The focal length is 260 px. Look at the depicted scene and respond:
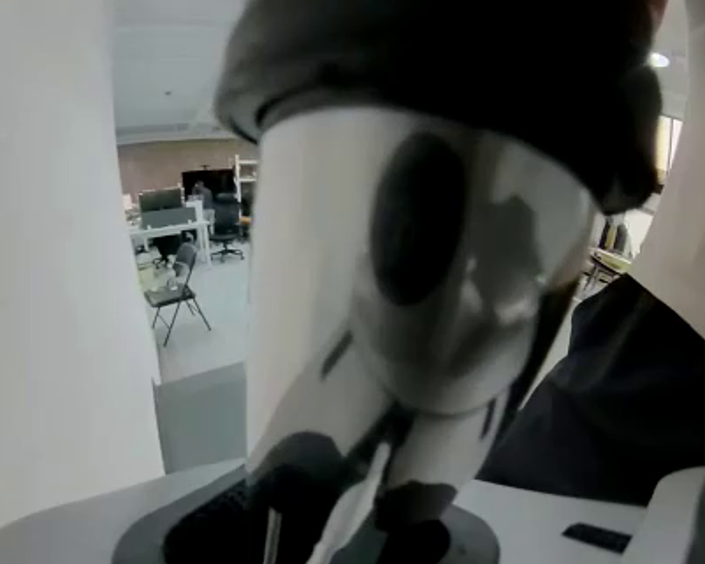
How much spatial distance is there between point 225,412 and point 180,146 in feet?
16.978

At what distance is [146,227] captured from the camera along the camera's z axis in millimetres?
2926

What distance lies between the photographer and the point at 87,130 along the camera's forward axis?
59.1cm

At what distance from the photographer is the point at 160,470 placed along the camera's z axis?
611 millimetres

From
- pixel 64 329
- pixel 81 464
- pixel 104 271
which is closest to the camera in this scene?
pixel 81 464

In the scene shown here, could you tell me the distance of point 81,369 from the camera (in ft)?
1.023

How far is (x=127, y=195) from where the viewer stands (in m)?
3.690

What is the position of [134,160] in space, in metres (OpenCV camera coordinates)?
(-3.796, -2.407, 3.725)

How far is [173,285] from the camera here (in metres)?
2.055

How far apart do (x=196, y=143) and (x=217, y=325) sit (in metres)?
4.105

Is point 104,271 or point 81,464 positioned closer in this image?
point 81,464

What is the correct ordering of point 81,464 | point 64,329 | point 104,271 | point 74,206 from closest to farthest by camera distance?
point 81,464, point 64,329, point 74,206, point 104,271

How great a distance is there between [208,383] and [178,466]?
0.510 meters

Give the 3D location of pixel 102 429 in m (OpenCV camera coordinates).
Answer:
(-0.463, 0.269, 0.312)

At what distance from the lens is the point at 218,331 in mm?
2146

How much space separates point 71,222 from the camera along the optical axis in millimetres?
410

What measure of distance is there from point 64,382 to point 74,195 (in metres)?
0.513

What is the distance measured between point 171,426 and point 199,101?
14.754ft

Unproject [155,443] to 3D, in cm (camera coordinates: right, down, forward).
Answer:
(-69.8, 57.6, 67.6)

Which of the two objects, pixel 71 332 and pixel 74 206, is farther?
pixel 74 206

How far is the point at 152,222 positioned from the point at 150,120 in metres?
2.231

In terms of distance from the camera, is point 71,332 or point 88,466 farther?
point 71,332

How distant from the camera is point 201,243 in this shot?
3562 mm
